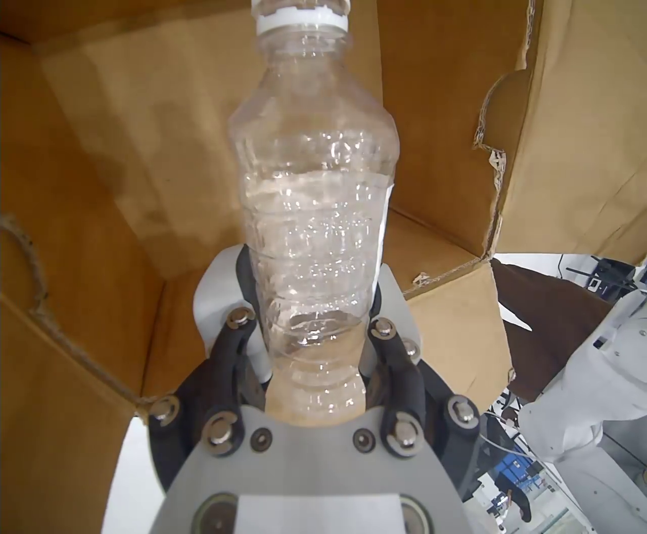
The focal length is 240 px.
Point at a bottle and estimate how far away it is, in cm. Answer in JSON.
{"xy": [317, 149], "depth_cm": 7.5}
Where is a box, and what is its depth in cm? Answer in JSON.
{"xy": [120, 188], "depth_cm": 21.2}
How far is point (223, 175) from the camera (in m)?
0.241
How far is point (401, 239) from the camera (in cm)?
25.6
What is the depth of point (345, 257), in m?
0.092
